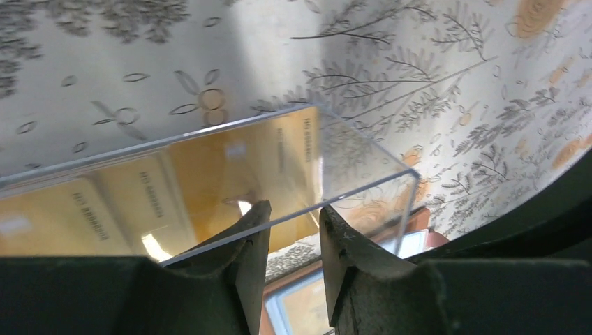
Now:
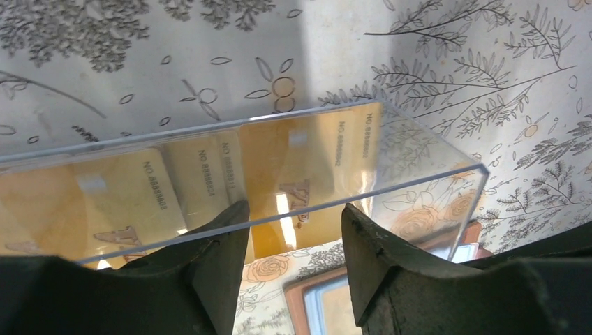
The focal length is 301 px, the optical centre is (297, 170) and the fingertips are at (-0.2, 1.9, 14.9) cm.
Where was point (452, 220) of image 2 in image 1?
[402, 209]
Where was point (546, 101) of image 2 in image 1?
[475, 91]
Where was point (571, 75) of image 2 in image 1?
[494, 65]
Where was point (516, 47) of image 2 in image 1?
[442, 42]
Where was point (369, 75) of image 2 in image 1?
[302, 80]
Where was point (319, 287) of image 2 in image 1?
[279, 293]
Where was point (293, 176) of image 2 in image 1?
[236, 189]
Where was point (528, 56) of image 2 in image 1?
[454, 50]
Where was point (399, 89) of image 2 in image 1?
[335, 91]
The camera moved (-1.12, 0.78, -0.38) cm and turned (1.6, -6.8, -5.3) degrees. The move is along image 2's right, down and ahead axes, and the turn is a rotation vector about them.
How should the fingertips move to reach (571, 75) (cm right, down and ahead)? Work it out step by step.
Same point in image 1: (494, 65)
Lens distortion: small
Corrected for the turn = (494, 65) rotated by (-1.6, 6.8, 5.3) degrees = (557, 87)
Disparity in x = 557 - 571 = -14 px
Pixels from centre = 557 - 297 = 260 px
Depth = (focal length * move right - pixels from centre * move ahead) / disparity = (301 * (-1.12) - 260 * (-0.38)) / (-14) = (-337.12 - (-98.8)) / (-14) = -238.32 / (-14) = 17.0 cm
Right of the camera: about 15.7 cm
Down from the camera: about -5.5 cm
Offset = (right, down, depth) - fingertips = (15.7, -5.5, 17.0) - (-0.2, 1.9, 14.9) = (15.9, -7.4, 2.1) cm
Between the fingers? no
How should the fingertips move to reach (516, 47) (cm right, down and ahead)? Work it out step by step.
Same point in image 1: (442, 42)
Lens distortion: small
Corrected for the turn = (442, 42) rotated by (-1.6, 6.8, 5.3) degrees = (499, 60)
Disparity in x = 499 - 516 = -17 px
Pixels from centre = 499 - 297 = 202 px
Depth = (focal length * move right - pixels from centre * move ahead) / disparity = (301 * (-1.12) - 202 * (-0.38)) / (-17) = (-337.12 - (-76.76)) / (-17) = -260.36 / (-17) = 15.3 cm
Right of the camera: about 11.3 cm
Down from the camera: about -6.3 cm
Offset = (right, down, depth) - fingertips = (11.3, -6.3, 15.3) - (-0.2, 1.9, 14.9) = (11.5, -8.2, 0.4) cm
Between the fingers? no
